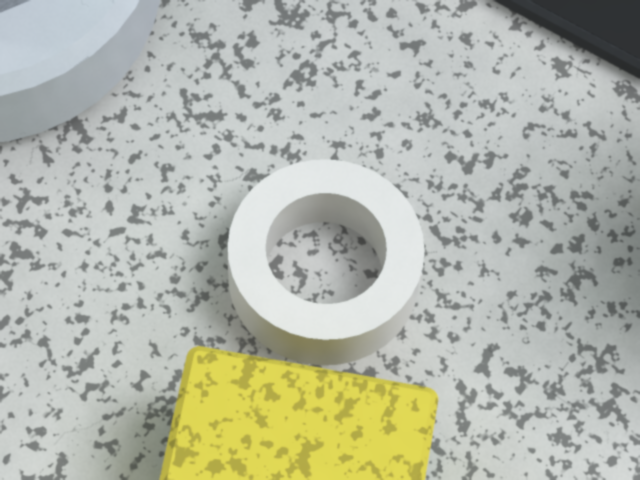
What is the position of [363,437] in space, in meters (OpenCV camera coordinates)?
(0.011, 0.048, 0.580)

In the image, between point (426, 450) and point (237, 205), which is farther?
point (237, 205)

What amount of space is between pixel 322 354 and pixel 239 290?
0.028m

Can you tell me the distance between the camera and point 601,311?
639mm

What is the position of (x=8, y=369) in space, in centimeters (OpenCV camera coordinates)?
(-8.2, 3.4, 62.7)

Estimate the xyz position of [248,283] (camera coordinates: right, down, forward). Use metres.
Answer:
(-0.019, 0.011, 0.618)

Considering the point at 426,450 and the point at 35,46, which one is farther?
the point at 35,46

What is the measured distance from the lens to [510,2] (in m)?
0.670

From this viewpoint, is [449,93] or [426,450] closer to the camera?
[426,450]

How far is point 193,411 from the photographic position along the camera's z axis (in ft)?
1.907

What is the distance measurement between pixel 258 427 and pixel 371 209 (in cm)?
7.8

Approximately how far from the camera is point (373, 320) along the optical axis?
61.5cm

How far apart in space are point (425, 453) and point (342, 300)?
7.1 centimetres

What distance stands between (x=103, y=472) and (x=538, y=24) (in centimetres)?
17.9

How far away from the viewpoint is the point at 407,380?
2.064 feet

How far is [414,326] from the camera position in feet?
2.084

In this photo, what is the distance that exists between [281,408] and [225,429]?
0.015 m

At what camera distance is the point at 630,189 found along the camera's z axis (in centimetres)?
65.4

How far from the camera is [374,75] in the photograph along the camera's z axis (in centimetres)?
66.6

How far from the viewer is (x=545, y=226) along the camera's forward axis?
2.127 feet
